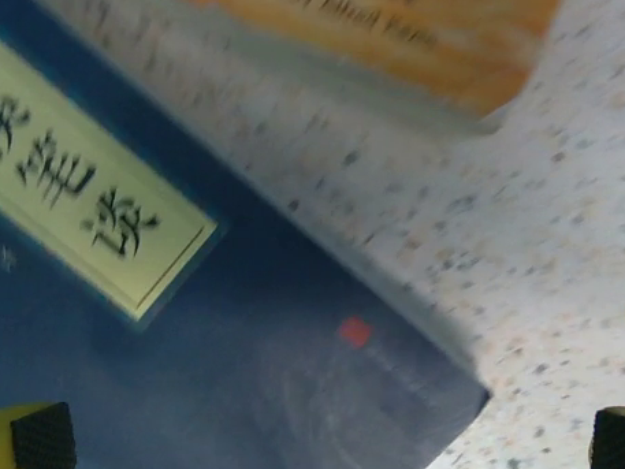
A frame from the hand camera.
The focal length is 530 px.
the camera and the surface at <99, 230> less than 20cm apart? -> Yes
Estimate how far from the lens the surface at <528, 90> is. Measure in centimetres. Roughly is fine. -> 13cm
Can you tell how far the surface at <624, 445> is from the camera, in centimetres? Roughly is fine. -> 8cm
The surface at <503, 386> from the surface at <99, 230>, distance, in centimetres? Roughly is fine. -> 11cm
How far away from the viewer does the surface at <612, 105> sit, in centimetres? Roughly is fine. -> 14cm
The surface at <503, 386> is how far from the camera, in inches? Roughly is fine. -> 6in
